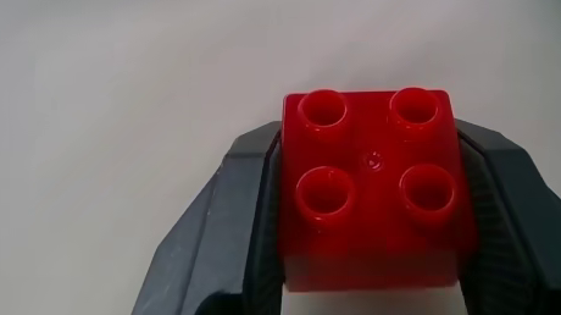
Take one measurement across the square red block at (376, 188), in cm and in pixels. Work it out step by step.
Actual size ≈ 3.4 cm
Edge pixels: (375, 92), (378, 290)
Apparent size = √((378 - 375)² + (290 - 92)²) = 198 px
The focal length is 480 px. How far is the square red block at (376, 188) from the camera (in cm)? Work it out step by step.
Distance = focal length × actual size / apparent size = 480 × 3.4 / 198 = 8.2 cm
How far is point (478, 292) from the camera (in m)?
0.07
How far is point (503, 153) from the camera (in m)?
0.08
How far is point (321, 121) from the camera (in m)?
0.09
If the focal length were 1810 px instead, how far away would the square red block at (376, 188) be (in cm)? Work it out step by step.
Distance = focal length × actual size / apparent size = 1810 × 3.4 / 198 = 31.1 cm
